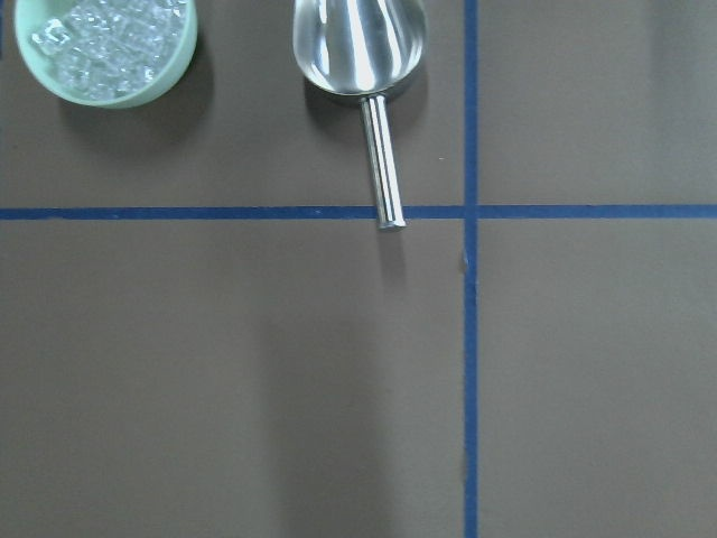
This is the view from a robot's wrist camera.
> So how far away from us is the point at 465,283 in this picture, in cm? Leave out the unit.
39.4
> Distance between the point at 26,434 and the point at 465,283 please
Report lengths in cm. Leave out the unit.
38.2
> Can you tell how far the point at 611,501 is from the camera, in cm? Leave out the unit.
38.0
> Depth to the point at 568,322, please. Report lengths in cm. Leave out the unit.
38.6
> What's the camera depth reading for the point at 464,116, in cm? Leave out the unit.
39.7
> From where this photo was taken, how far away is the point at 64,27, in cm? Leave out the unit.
39.2
